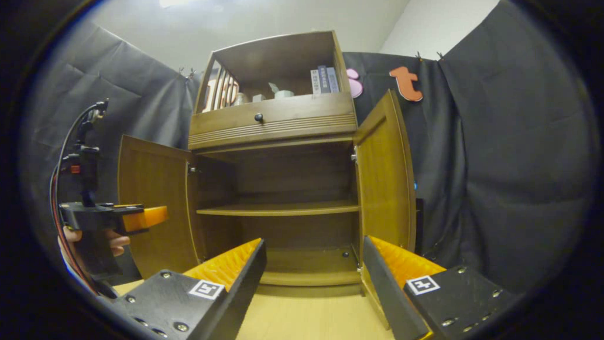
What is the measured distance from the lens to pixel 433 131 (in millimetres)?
897

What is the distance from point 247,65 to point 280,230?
3.280 ft

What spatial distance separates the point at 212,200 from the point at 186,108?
2.659 ft

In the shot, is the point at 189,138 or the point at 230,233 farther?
the point at 230,233

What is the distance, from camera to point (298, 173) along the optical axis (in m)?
0.889

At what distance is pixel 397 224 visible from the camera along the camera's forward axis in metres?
0.248

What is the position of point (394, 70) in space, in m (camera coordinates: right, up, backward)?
(0.623, 0.760, -0.991)

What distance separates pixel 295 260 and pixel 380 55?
5.027 feet

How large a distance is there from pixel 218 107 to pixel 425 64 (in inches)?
57.17

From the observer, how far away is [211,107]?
737mm

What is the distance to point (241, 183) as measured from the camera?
0.904 m

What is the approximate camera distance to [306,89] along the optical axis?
3.175 ft

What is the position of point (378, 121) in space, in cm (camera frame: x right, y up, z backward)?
(13.3, 9.5, -29.9)

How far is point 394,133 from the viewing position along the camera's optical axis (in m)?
0.244

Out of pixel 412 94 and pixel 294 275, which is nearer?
pixel 294 275

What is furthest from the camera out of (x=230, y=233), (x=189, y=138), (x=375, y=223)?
(x=230, y=233)

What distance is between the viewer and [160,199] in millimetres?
409

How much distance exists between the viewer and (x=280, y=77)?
1003 millimetres

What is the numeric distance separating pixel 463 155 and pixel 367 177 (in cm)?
93.0

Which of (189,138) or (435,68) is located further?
(435,68)

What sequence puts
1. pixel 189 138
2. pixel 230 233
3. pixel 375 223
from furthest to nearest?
1. pixel 230 233
2. pixel 189 138
3. pixel 375 223

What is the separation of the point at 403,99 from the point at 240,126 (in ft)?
3.175

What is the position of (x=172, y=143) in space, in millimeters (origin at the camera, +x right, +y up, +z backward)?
(-756, 165, -892)
